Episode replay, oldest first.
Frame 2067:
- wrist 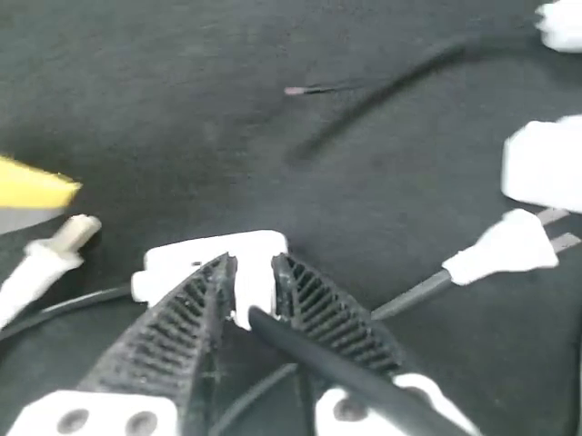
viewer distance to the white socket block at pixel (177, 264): 0.16m
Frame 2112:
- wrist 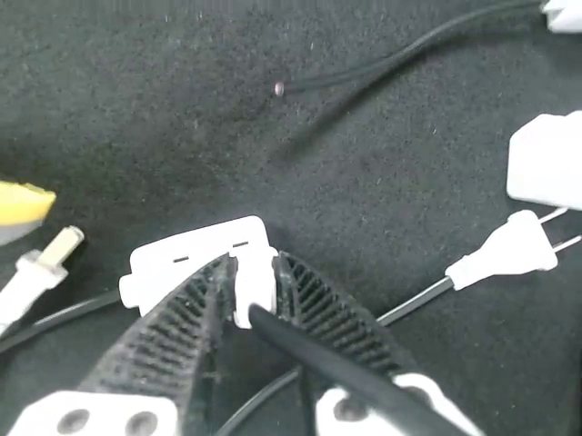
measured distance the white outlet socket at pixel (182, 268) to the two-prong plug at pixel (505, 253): 0.12m
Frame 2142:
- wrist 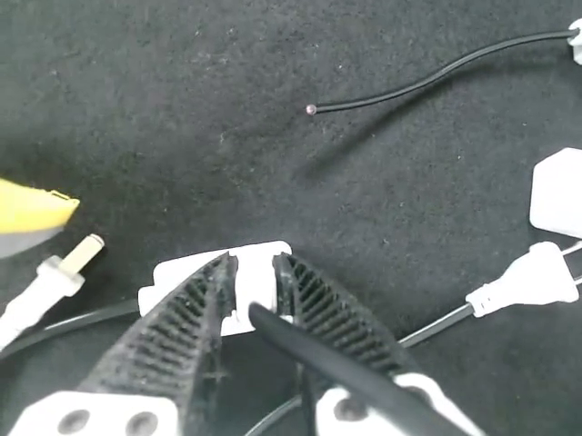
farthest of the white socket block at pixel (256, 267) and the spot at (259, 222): the spot at (259, 222)
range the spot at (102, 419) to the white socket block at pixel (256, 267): 0.06m
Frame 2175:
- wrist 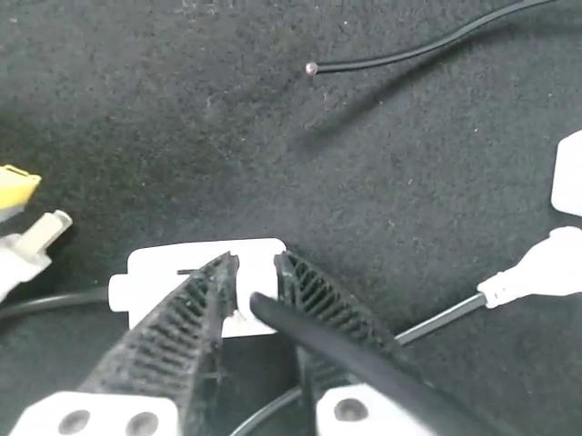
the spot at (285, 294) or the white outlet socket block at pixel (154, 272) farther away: the white outlet socket block at pixel (154, 272)
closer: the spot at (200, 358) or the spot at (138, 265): the spot at (200, 358)
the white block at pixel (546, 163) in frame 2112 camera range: 0.16m
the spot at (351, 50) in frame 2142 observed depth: 0.18m
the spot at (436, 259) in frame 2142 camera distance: 0.17m
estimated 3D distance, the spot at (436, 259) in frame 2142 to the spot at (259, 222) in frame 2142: 0.07m
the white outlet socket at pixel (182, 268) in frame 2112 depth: 0.15m
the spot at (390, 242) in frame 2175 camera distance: 0.15m
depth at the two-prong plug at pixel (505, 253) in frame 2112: 0.16m
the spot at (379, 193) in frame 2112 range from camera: 0.17m
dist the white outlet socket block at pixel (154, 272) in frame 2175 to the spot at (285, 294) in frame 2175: 0.05m
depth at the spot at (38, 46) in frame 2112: 0.17m
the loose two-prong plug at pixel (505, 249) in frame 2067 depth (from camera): 0.17m
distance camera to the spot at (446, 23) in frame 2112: 0.18m
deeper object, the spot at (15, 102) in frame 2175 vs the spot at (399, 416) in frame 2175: the spot at (15, 102) in frame 2175
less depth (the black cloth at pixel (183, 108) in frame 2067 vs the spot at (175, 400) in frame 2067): the spot at (175, 400) in frame 2067
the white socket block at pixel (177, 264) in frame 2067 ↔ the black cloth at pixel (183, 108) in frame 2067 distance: 0.07m
